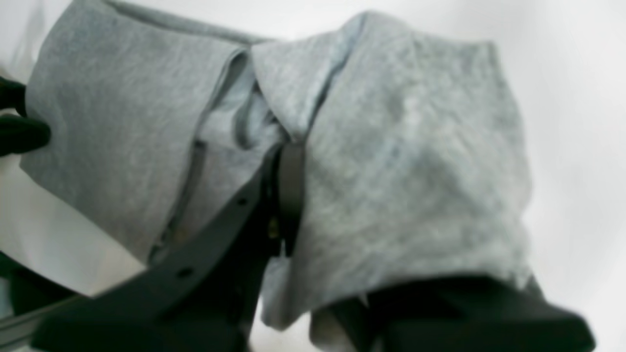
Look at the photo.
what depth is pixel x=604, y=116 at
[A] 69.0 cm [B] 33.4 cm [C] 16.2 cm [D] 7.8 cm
C
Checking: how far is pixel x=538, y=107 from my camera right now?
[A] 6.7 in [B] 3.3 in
A
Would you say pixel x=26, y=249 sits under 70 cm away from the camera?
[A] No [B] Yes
B
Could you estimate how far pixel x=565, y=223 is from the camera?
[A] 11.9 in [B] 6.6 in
B
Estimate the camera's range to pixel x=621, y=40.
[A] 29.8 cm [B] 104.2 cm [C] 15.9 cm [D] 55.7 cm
C
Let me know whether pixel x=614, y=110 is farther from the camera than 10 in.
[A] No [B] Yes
A
